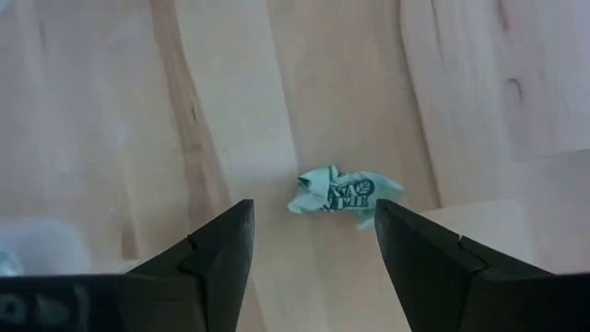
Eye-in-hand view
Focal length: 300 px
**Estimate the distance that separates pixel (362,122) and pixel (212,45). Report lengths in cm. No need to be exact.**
8

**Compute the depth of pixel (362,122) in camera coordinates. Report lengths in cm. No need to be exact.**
13

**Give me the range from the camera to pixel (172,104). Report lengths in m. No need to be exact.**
0.14

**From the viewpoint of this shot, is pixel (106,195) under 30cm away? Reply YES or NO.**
YES

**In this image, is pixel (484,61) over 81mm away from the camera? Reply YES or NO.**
YES

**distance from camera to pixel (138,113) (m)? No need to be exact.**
0.15

